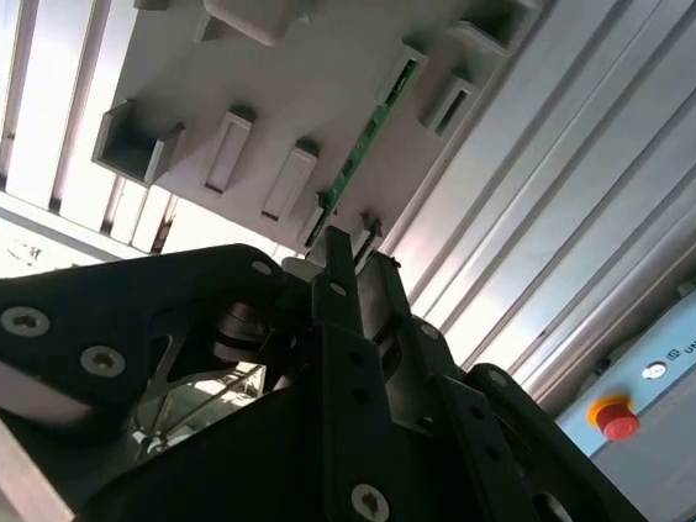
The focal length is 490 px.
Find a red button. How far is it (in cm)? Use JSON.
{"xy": [618, 425], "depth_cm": 38.3}
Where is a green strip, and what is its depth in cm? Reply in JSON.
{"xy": [333, 194], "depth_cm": 33.2}
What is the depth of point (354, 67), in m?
0.302
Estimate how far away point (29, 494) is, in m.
0.069
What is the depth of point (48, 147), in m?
0.339
